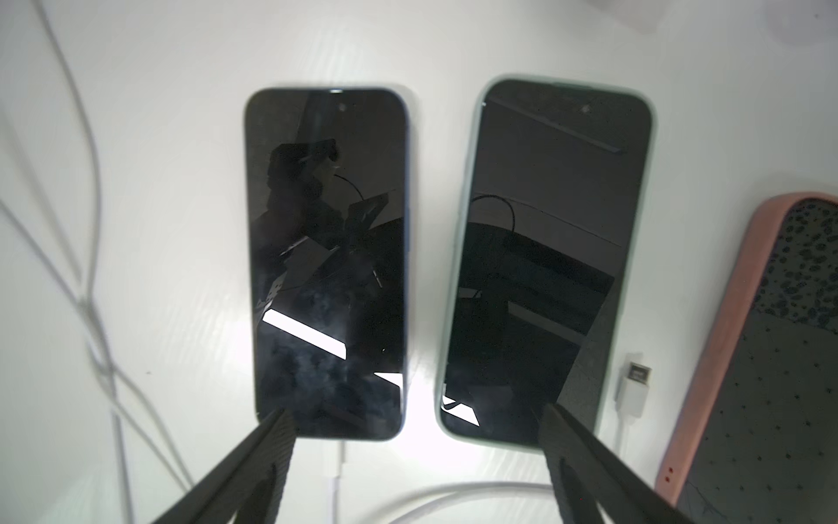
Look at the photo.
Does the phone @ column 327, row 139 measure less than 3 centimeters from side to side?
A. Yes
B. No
B
